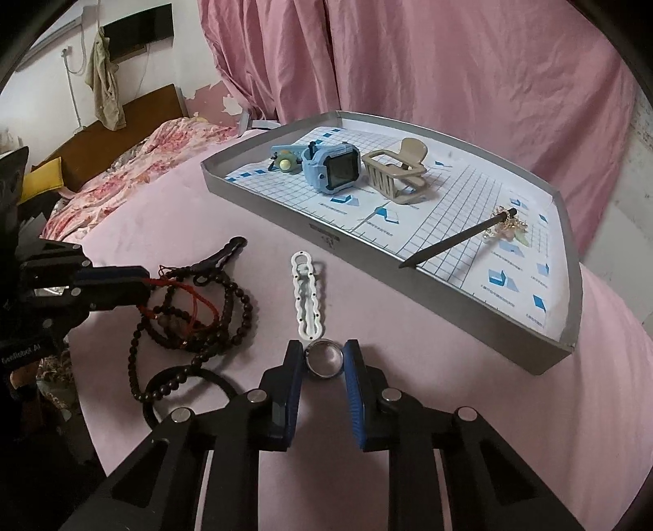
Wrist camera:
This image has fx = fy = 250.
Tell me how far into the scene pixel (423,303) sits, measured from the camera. about 13.7 cm
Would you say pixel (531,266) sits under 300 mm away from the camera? yes
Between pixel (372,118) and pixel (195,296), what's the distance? about 33.7 cm
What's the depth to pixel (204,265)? about 16.4 cm
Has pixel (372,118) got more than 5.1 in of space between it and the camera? yes
